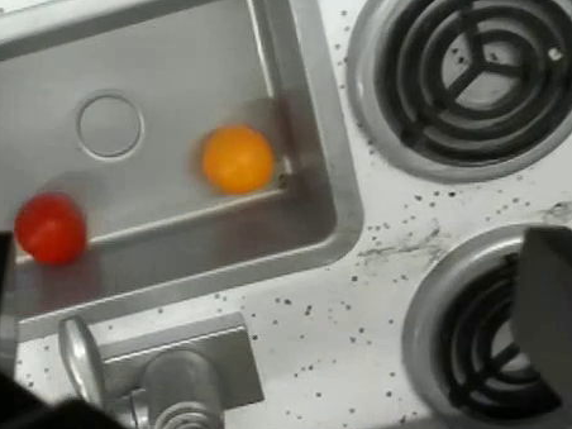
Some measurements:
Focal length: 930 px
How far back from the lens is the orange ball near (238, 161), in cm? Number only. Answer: 54.7
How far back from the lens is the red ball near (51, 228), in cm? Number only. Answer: 54.4
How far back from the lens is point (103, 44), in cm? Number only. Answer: 54.5
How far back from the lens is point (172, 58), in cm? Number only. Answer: 55.5
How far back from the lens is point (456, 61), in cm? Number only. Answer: 50.6
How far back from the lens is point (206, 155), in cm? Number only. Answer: 55.6
